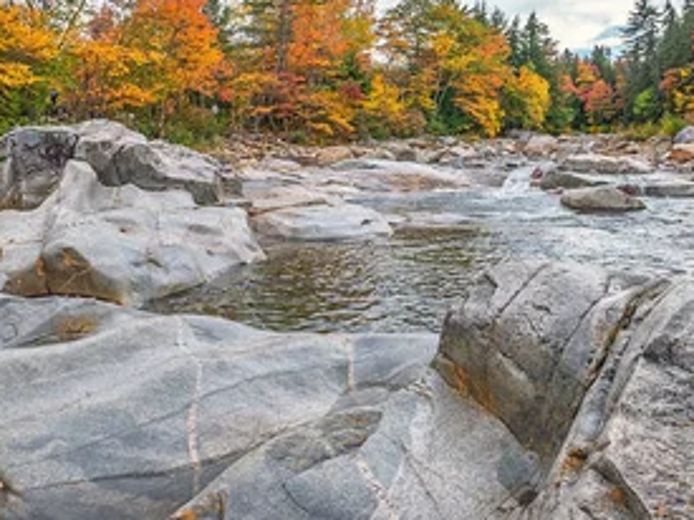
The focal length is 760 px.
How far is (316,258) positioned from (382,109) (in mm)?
31567

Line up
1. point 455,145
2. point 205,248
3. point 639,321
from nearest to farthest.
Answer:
point 639,321 → point 205,248 → point 455,145

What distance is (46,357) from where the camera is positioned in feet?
18.3

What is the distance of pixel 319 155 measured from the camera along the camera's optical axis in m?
32.2

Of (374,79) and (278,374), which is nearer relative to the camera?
(278,374)

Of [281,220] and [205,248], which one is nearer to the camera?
[205,248]

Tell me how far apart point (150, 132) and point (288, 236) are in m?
18.7

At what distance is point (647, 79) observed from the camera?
54.6m

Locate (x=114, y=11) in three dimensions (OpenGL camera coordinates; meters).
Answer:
(-8.67, 9.51, -29.83)

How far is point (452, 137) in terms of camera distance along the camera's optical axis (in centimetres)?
4788

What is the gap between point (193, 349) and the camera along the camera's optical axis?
18.6 ft

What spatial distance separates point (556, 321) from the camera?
3.63 metres

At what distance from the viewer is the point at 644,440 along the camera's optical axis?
254 cm

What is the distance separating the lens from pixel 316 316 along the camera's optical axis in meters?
8.48

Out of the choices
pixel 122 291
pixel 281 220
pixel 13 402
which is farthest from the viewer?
pixel 281 220

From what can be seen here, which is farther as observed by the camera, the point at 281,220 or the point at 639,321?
the point at 281,220

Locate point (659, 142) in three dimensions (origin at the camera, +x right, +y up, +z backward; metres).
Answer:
(15.35, 5.69, -35.15)

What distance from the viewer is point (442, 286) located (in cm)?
950

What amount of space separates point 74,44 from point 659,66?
130 ft

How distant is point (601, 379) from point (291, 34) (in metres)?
37.2

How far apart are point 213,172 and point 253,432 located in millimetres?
10817

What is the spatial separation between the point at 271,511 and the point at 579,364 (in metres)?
1.52

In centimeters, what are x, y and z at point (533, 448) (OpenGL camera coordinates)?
(90, -89, -367)
